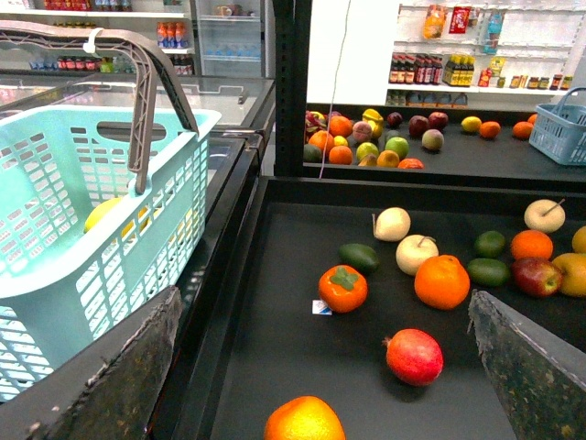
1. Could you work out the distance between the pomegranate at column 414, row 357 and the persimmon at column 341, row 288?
16.9 cm.
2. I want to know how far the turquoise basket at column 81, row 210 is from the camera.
57.6 cm.
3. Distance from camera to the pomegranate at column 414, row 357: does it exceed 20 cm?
Yes.
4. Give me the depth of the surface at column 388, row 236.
84.6 cm.
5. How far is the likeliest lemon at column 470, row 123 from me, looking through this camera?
163.1 cm.
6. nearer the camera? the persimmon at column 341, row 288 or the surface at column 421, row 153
The persimmon at column 341, row 288.
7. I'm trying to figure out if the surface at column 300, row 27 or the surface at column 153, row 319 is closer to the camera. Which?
The surface at column 153, row 319.
